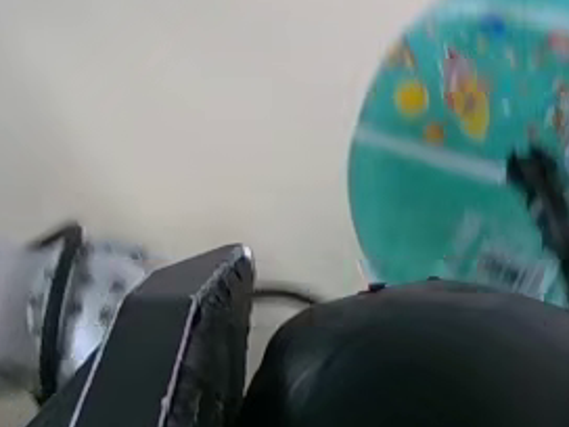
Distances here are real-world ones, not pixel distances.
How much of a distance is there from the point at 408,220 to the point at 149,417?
24.1 cm

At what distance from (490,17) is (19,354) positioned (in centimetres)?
21.8

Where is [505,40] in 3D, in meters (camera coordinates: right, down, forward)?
(0.076, -0.059, 0.279)

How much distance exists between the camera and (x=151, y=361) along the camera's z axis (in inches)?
2.83

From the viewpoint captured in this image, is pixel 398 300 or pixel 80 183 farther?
pixel 80 183

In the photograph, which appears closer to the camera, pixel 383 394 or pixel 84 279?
pixel 383 394

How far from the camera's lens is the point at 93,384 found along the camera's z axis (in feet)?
0.228

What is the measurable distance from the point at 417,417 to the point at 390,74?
253 millimetres

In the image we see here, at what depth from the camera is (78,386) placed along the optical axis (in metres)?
0.070

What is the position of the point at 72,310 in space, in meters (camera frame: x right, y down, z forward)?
(-0.082, 0.038, 0.326)

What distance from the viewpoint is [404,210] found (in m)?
0.300

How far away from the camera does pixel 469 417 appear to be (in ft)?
0.237

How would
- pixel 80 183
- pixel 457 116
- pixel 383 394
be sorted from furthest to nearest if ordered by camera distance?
pixel 80 183, pixel 457 116, pixel 383 394

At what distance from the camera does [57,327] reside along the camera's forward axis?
323mm

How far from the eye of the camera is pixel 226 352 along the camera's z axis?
0.290 ft

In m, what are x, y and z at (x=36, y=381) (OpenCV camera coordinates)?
(-0.097, 0.066, 0.329)

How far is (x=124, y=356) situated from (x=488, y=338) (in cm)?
3.4

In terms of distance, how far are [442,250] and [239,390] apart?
0.688 ft

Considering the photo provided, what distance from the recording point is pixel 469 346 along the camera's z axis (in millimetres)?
78

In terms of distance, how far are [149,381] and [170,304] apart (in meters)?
0.011

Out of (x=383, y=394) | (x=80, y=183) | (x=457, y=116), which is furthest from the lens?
(x=80, y=183)

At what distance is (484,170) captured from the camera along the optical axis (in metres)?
0.281
